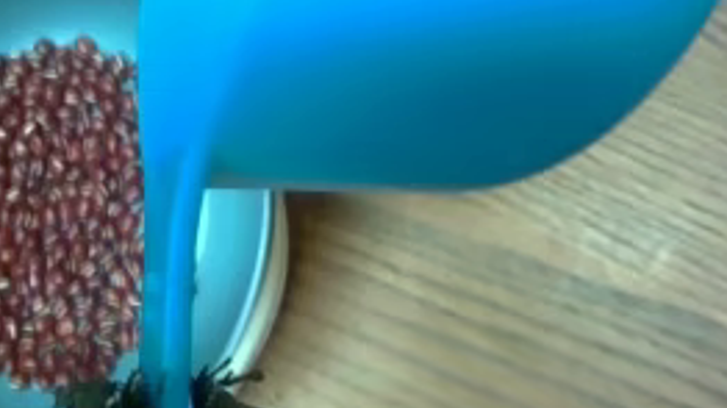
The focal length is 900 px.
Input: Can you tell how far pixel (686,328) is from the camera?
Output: The estimated depth of pixel (686,328) from the camera is 30.8 centimeters.
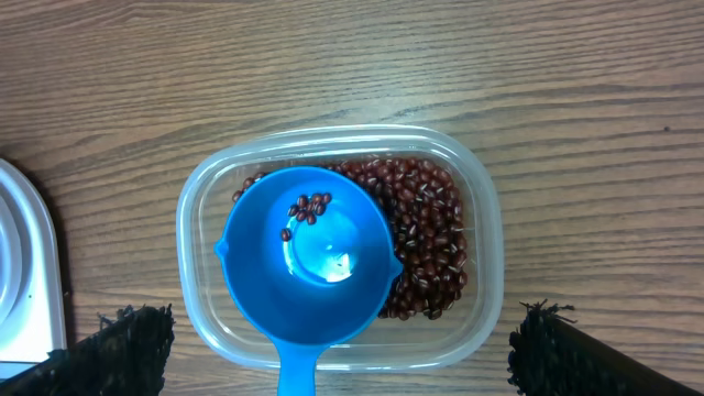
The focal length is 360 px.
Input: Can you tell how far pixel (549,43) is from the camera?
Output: The estimated depth of pixel (549,43) from the camera is 21.7 centimeters.
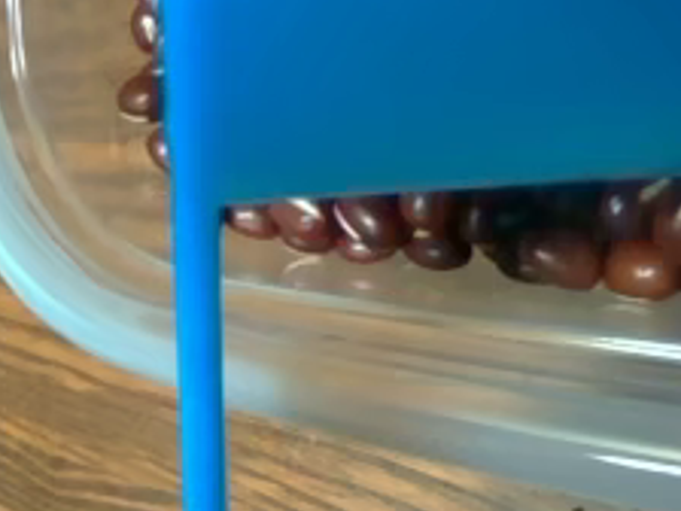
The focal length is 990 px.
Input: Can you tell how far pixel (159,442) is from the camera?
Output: The estimated depth of pixel (159,442) from the camera is 20.5 centimeters.
